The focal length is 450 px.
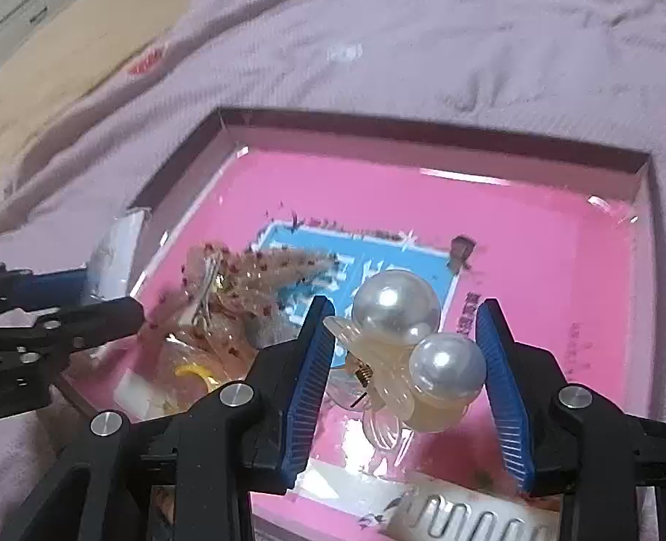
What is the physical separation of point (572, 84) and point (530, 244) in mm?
153

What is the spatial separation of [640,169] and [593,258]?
5.9cm

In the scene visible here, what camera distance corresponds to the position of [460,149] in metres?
0.253

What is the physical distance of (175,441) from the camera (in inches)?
3.01

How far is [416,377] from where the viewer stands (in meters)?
0.113

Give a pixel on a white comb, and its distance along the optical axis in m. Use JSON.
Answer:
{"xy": [482, 523], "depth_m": 0.131}

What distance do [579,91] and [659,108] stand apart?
0.064 m

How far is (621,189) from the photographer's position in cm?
21.6

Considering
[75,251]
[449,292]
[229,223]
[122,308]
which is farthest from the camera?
[75,251]

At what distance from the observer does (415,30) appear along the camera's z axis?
0.364 m

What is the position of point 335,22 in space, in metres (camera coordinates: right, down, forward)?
(-0.004, -0.251, 0.405)

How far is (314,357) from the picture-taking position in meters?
0.102

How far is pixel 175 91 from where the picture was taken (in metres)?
0.394

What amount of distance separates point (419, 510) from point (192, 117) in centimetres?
35.0

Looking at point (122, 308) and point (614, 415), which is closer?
point (614, 415)

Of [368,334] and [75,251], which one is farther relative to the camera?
[75,251]

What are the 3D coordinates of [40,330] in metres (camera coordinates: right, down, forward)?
(-0.119, 0.029, 0.151)

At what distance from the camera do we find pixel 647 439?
6.3 centimetres
